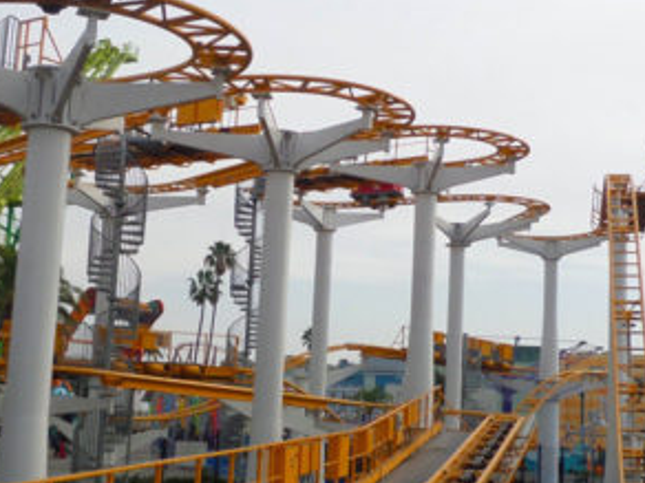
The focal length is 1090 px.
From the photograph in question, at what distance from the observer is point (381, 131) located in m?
25.2

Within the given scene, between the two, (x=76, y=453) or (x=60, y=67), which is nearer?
(x=60, y=67)

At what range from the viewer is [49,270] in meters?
16.6

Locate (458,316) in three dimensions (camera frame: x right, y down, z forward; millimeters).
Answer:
(4731, 2631, 38213)

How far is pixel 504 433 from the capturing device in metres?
25.0

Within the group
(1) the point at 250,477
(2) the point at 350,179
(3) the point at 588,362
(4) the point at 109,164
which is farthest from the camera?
(3) the point at 588,362

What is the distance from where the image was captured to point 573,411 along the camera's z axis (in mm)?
70876

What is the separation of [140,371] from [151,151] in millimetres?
6674

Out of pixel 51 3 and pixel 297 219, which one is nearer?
pixel 51 3

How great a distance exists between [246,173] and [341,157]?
780 centimetres

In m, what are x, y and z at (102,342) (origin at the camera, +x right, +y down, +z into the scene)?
(-5.83, 2.69, 28.71)

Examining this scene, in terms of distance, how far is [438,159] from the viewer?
2990 centimetres

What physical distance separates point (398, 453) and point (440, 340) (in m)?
33.8

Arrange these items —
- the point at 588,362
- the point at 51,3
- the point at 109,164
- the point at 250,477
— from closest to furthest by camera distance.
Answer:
the point at 51,3 < the point at 250,477 < the point at 109,164 < the point at 588,362

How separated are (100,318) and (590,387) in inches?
862

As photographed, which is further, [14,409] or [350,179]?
[350,179]

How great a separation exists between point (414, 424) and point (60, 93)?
42.5 ft

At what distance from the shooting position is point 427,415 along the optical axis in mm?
26747

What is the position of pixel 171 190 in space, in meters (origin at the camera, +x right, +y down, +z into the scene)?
(-4.80, -1.60, 34.50)

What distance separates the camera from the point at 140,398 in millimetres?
54730

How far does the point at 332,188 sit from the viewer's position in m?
33.6

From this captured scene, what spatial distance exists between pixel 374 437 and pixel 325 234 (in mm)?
18460

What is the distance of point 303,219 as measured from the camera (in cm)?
3782
